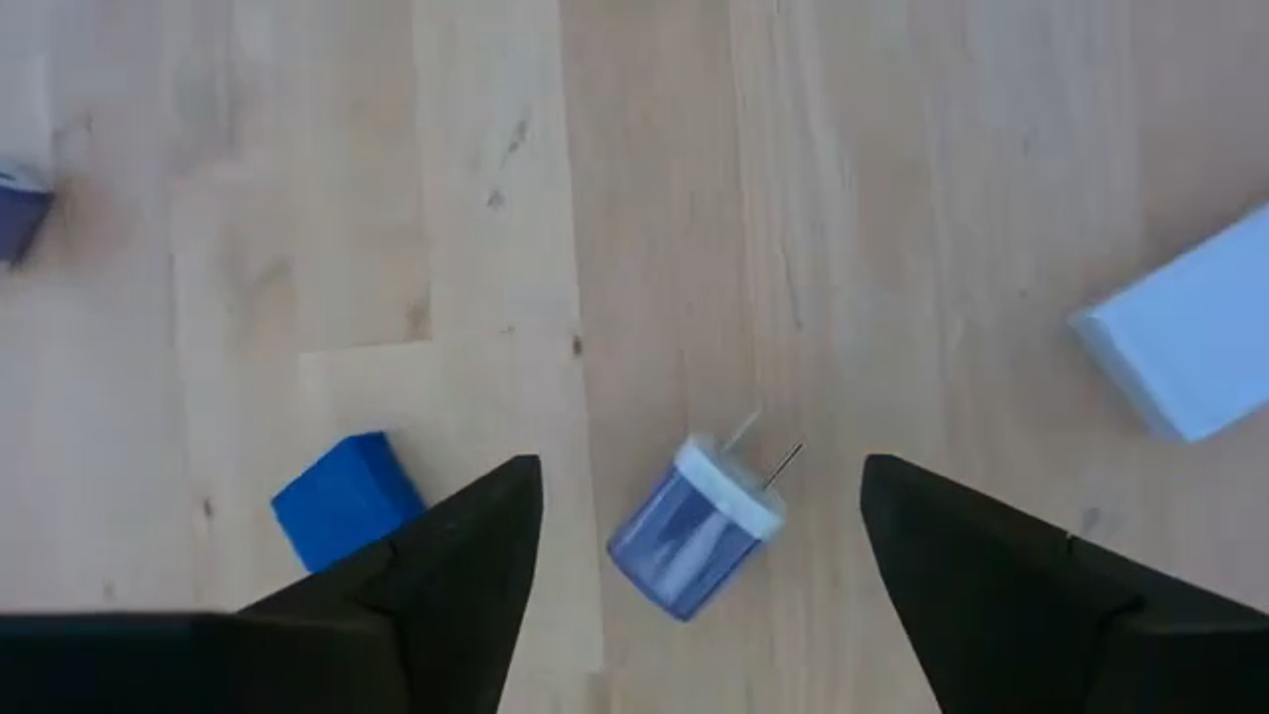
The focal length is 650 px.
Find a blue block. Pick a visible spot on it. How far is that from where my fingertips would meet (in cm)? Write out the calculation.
Where the fingertips would meet: at (699, 475), depth ≈ 11.0 cm
Blue block: at (342, 502), depth ≈ 17.5 cm
Ahead = object depth - fingertip depth = 17.5 - 11.0 = 6.5 cm
Right of the fingertips ≈ -9.2 cm
Down from the fingertips ≈ 1.9 cm
Distance = √(ahead² + right² + down²) = √(6.5² + (-9.2)² + 1.9²) = 11.4 cm
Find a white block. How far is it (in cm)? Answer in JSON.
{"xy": [1190, 338], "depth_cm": 13.0}
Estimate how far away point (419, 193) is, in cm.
18.7
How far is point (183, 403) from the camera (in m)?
0.21
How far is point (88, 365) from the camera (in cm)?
21.6
